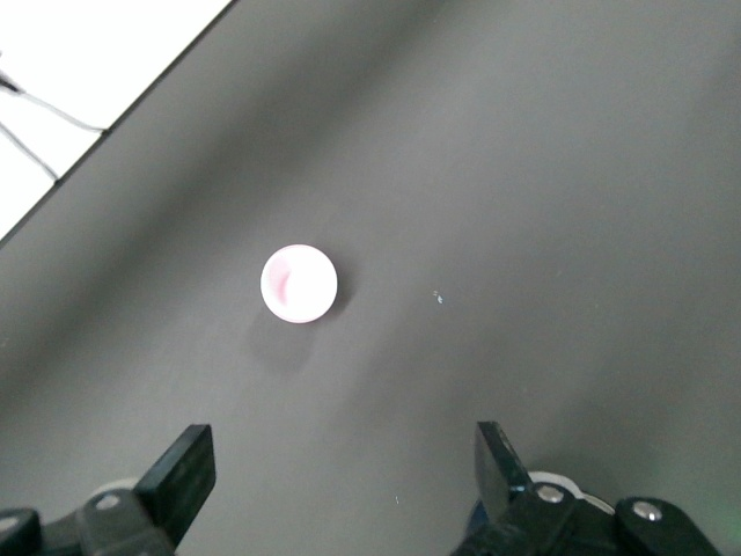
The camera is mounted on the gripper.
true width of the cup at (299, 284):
3.0 in
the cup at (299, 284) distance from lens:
19.1 in
